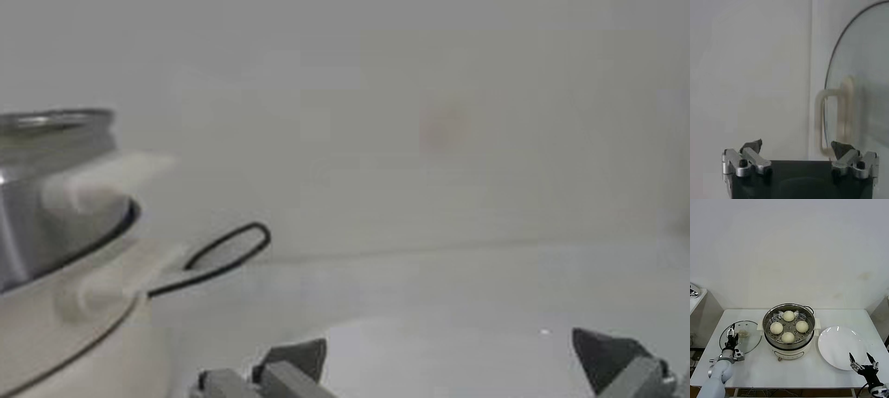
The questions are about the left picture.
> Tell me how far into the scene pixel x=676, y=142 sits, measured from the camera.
About 63.8 centimetres.
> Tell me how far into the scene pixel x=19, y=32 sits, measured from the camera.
About 71.8 centimetres.
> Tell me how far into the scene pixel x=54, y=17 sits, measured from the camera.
About 70.8 centimetres.
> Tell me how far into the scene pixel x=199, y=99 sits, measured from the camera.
About 71.0 centimetres.
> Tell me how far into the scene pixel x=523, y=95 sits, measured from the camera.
About 65.2 centimetres.
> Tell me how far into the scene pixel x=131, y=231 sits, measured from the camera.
About 43.7 centimetres.
